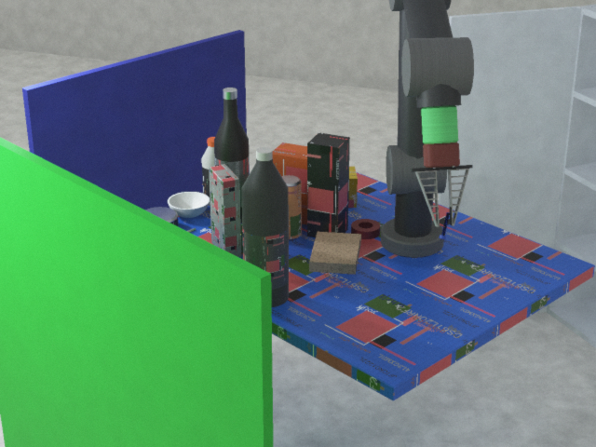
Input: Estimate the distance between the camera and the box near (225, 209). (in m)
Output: 2.27 m
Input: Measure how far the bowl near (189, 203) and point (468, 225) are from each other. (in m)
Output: 0.63 m
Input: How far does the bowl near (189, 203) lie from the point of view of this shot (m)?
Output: 2.54 m
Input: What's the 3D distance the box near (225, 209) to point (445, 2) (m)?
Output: 0.60 m
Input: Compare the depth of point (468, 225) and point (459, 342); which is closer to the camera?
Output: point (459, 342)
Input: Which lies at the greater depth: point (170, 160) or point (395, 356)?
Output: point (170, 160)
